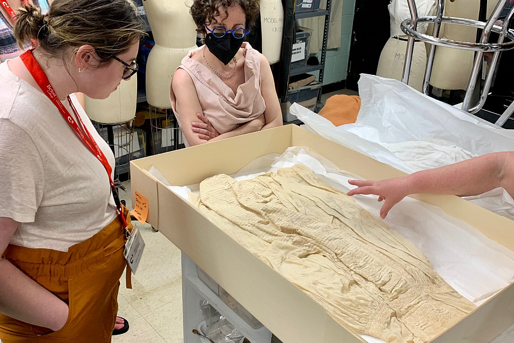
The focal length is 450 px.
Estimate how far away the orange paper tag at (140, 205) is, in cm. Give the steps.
Edges: (135, 191), (143, 223)
Physical span ~ 10.0 cm
Span in pixels = sqrt((143 - 135)**2 + (223 - 191)**2) = 33 px
Depth = focal length * physical span / span in pixels = 450 * 10.0 / 33 = 136.4 cm
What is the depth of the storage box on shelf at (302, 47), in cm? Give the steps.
Edges: (302, 27), (298, 62)
Physical span ~ 29.8 cm
Span in pixels = sqrt((302 - 298)**2 + (62 - 27)**2) = 35 px
Depth = focal length * physical span / span in pixels = 450 * 29.8 / 35 = 383.1 cm
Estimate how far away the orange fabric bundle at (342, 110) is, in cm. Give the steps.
Edges: (319, 110), (359, 110)
Physical span ~ 23.8 cm
Span in pixels = 359 - 319 = 40 px
Depth = focal length * physical span / span in pixels = 450 * 23.8 / 40 = 267.8 cm
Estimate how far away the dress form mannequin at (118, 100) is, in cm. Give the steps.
Edges: (84, 99), (136, 99)
Physical span ~ 30.9 cm
Span in pixels = 136 - 84 = 52 px
Depth = focal length * physical span / span in pixels = 450 * 30.9 / 52 = 267.4 cm
